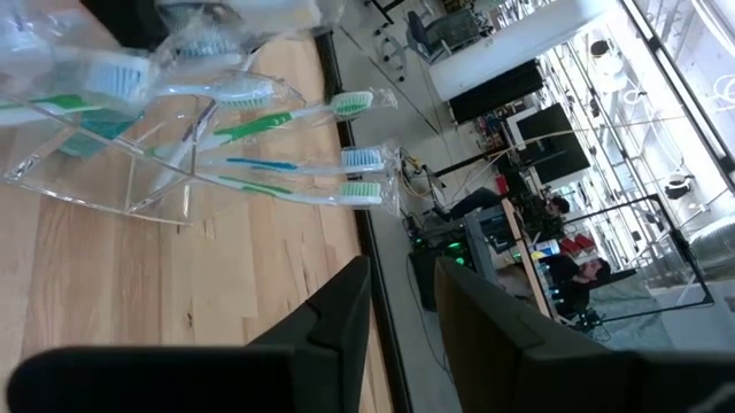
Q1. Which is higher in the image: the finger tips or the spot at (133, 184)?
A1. the spot at (133, 184)

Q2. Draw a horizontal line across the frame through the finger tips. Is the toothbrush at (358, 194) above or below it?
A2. above

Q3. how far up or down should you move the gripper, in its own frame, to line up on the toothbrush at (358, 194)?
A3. down by 25 mm

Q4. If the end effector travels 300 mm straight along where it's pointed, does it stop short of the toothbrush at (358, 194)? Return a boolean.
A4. false

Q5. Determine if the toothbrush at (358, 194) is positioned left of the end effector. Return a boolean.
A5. true

